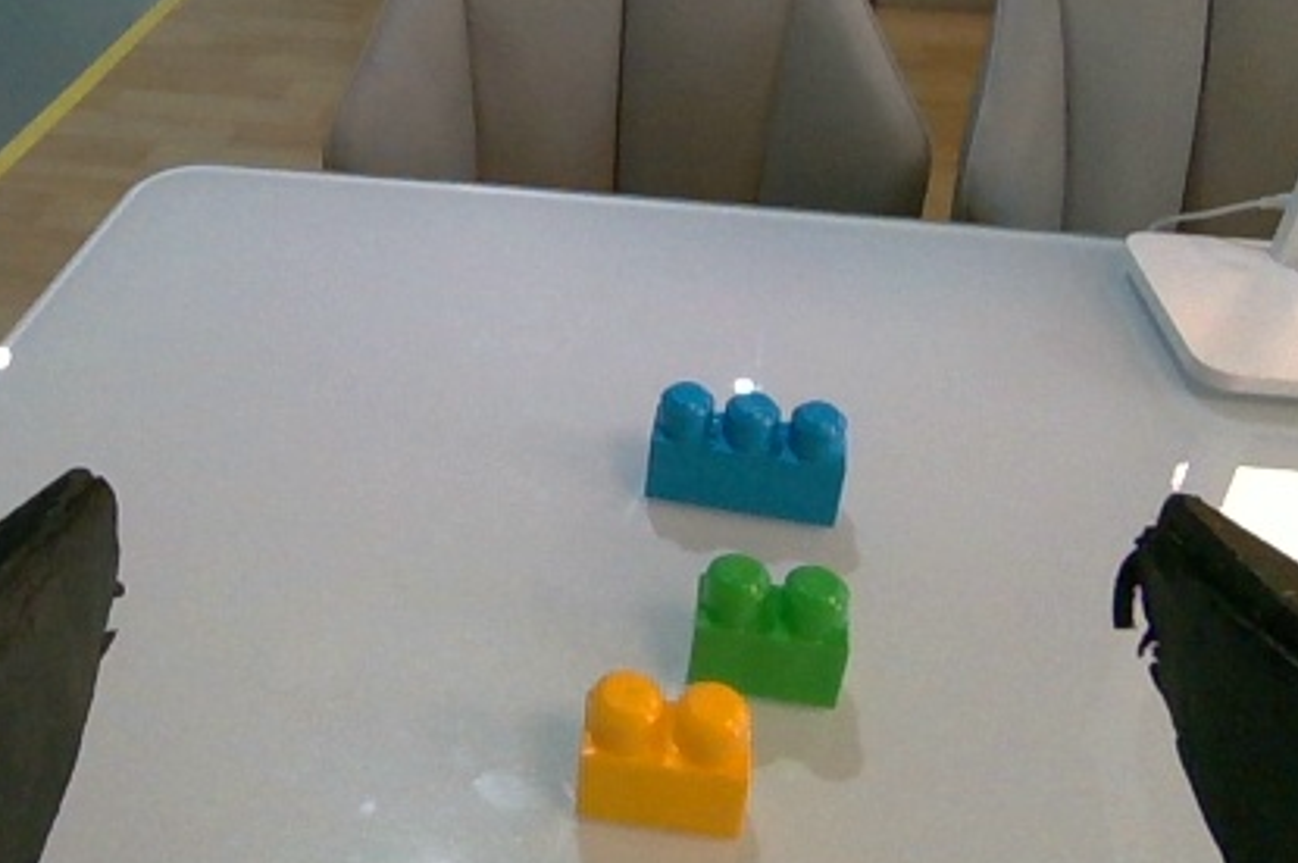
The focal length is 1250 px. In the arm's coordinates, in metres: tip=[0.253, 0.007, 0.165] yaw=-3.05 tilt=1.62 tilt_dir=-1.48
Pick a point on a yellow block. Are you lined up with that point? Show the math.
Yellow block: at (664, 755)
Where the gripper would land if lowered vertically: below the picture
Offset right in the picture ≈ 0.056 m
Offset up in the picture ≈ 0.239 m
Picture right, in the arm's axes = (cos(yaw), sin(yaw)) = (cos(-3.05), sin(-3.05)) = (-0.996, -0.091)
Picture up, in the arm's axes = (-sin(yaw), cos(yaw)) = (0.091, -0.996)
Move = offset right · picture right + offset up · picture up = 0.056 · (-0.996, -0.091) + 0.239 · (0.091, -0.996) = (-0.034, -0.243) m
Goal = tip + move = (0.253, 0.007) + (-0.034, -0.243) = (0.219, -0.236) m
Distance to move = √((-0.034)² + (-0.243)²) = 0.245 m
Lined up (within 0.02 m)? 0.245 ≥ 0.02, so no
